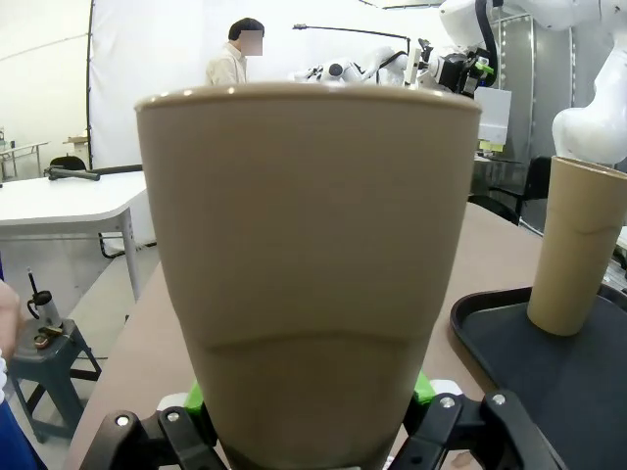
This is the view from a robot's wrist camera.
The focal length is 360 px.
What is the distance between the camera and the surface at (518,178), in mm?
About 3286 mm

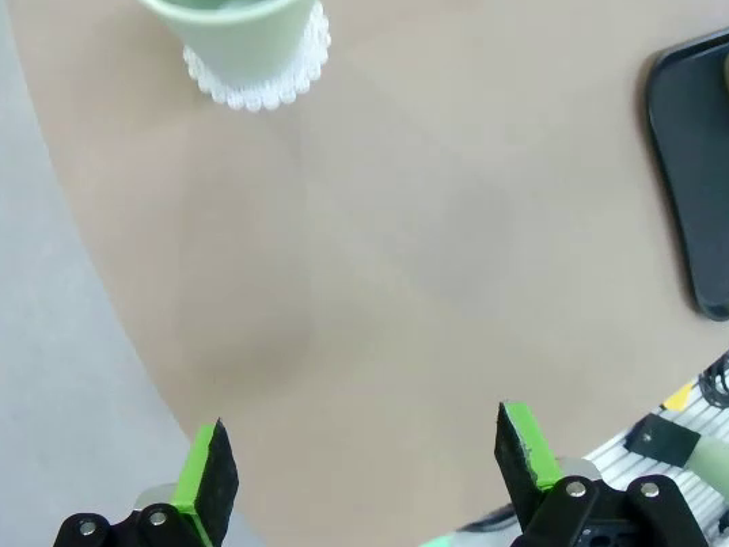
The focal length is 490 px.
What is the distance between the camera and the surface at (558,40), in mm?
About 330 mm

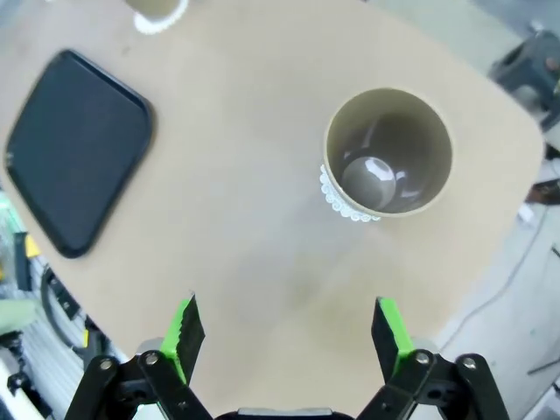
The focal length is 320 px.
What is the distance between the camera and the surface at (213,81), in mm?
About 380 mm

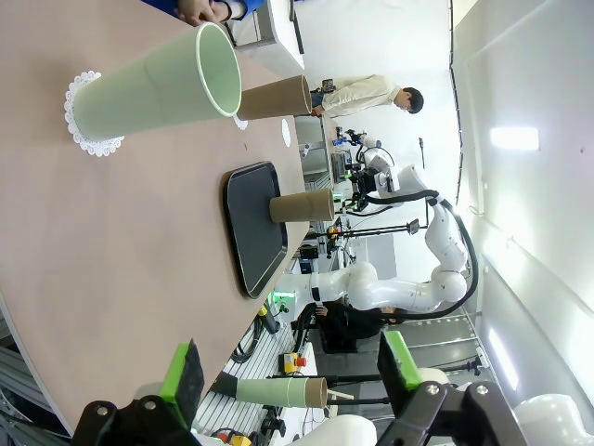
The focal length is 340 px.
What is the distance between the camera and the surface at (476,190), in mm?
About 3797 mm

